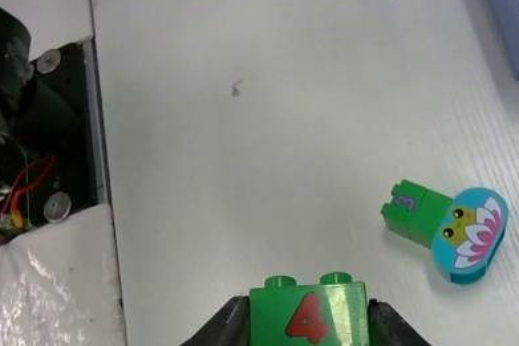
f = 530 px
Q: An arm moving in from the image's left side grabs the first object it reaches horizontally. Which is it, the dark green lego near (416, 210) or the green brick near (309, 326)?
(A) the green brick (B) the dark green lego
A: (A) the green brick
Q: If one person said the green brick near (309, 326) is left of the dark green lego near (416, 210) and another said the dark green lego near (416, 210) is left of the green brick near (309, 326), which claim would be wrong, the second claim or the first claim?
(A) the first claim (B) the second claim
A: (B) the second claim
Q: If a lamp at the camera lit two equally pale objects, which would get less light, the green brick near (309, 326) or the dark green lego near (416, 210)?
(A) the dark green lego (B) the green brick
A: (A) the dark green lego
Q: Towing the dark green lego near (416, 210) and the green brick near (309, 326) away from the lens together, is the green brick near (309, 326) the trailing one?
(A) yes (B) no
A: (A) yes
